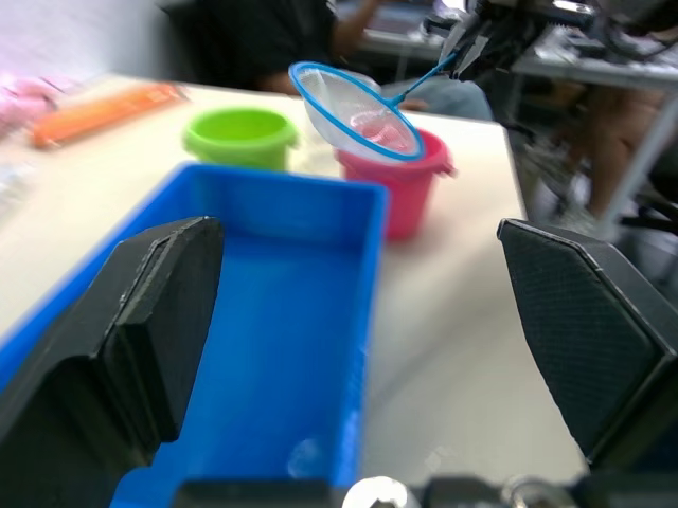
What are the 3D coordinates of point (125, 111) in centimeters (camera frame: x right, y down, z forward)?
(-34.8, -22.9, 67.6)

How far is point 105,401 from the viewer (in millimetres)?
58

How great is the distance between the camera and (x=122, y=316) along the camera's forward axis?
0.057 meters

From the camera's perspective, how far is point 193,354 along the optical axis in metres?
0.077

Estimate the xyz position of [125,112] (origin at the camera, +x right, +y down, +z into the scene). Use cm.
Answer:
(-34.8, -22.7, 67.6)

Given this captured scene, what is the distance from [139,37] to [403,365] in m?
0.930

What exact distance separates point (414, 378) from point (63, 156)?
0.559 meters

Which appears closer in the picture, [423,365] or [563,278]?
[563,278]

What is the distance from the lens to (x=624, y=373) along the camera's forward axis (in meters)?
0.061

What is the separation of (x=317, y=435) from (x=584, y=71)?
127.7cm

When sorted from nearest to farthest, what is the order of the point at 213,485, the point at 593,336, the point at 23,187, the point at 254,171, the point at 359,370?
the point at 213,485
the point at 593,336
the point at 359,370
the point at 254,171
the point at 23,187

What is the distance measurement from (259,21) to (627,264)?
104.9 cm

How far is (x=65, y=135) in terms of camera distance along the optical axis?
23.35 inches

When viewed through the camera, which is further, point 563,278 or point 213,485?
point 563,278

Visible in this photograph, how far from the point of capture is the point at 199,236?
78mm

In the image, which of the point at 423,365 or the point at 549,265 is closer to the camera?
the point at 549,265

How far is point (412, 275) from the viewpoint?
39.2cm

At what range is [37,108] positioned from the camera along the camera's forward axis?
25.40 inches

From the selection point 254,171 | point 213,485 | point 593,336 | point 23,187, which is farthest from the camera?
point 23,187

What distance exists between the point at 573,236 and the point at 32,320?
11.09 inches

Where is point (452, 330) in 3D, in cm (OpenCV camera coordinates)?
(9.3, 6.4, 33.9)

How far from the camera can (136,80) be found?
83.7 centimetres

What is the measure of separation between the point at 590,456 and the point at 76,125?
722 mm
